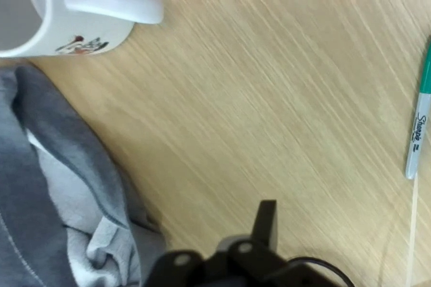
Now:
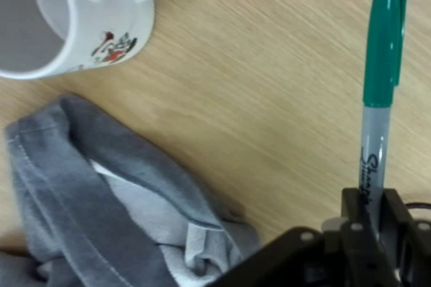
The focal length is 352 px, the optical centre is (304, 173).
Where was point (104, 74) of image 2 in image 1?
[70, 60]
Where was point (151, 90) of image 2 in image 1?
[109, 86]
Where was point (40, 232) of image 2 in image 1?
out of view
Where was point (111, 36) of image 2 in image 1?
[81, 39]
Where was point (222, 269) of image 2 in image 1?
[121, 268]
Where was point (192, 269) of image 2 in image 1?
[90, 260]
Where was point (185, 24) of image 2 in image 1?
[159, 42]
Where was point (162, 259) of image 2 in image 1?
[65, 242]
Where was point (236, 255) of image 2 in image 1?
[136, 260]
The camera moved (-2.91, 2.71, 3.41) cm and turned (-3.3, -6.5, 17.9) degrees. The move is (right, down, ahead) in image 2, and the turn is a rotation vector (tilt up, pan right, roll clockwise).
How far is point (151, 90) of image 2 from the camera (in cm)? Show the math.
In image 1: (109, 86)
Lens distortion: small
Without the rotation = (109, 86) rotated by (3.3, 6.5, -17.9) degrees = (137, 126)
Parallax in y = 126 - 90 = 36 px
Pixels from centre = 126 - 173 = -47 px
Depth = (focal length × move down - pixels from centre × move ahead) / parallax = (352 × 2.71 - (-47) × 3.41) / 36 = (953.92 - (-160.27)) / 36 = 1114.19 / 36 = 30.9 cm
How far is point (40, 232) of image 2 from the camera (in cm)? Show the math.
In image 1: out of view, so can't triangulate
Depth by eye ≈ 35.3 cm
